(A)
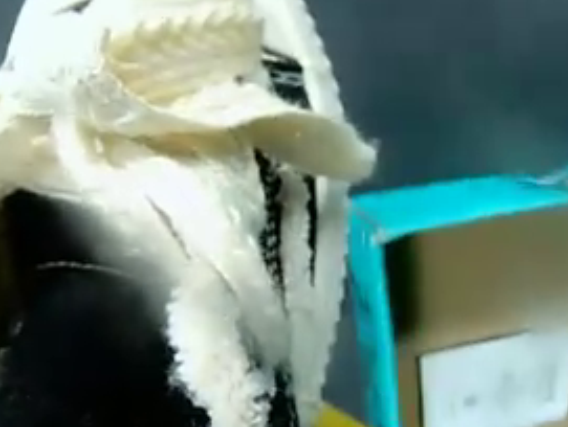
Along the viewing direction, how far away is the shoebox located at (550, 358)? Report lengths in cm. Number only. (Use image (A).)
35.1
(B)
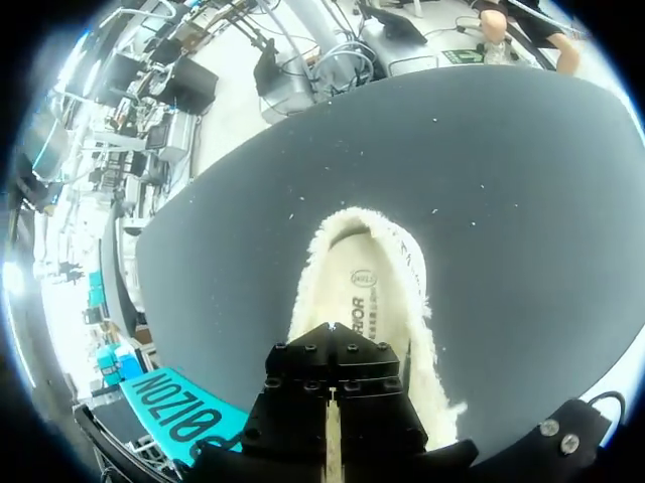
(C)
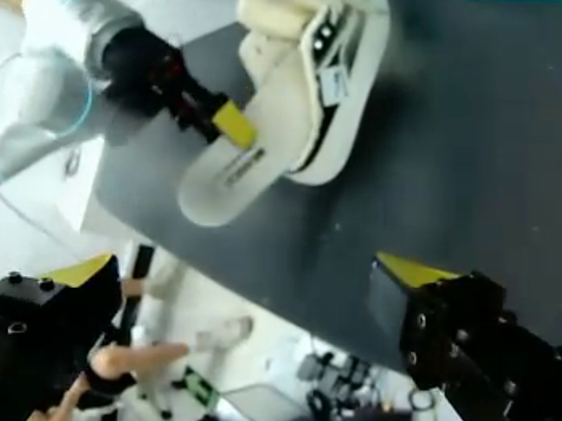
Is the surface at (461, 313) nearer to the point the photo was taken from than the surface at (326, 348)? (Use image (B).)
No
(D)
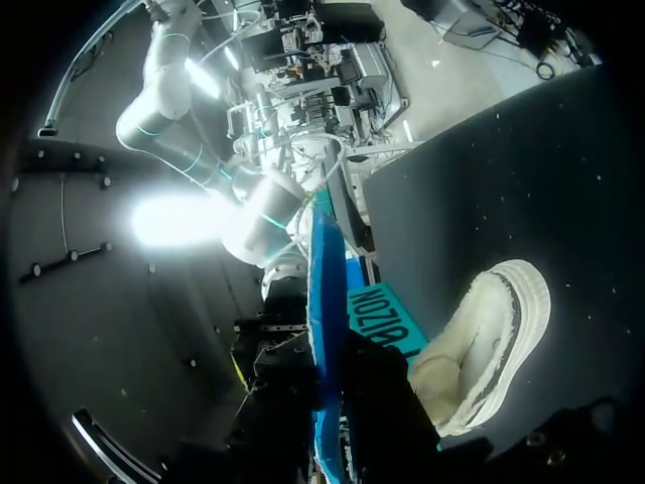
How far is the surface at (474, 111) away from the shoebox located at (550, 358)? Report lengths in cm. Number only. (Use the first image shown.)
24.2
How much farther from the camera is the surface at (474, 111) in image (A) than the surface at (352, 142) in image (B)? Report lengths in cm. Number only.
17.4
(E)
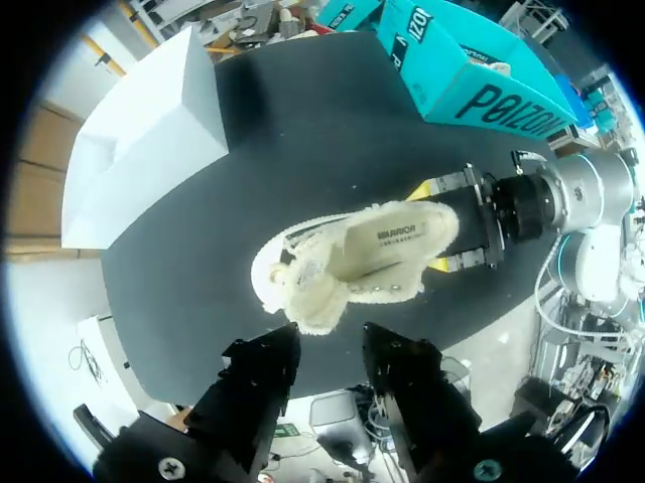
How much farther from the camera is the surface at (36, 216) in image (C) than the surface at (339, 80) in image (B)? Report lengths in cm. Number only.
56.7
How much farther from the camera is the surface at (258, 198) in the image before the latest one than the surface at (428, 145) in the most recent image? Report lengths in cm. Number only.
5.8
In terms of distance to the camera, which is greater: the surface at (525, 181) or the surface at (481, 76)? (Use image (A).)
surface at (481, 76)
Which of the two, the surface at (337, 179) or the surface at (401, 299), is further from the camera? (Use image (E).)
surface at (337, 179)
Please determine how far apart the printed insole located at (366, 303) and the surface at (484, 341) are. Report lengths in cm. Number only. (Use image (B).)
10.9
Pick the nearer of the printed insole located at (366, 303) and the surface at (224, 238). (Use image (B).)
printed insole located at (366, 303)
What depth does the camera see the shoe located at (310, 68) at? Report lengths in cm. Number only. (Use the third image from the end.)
26.7
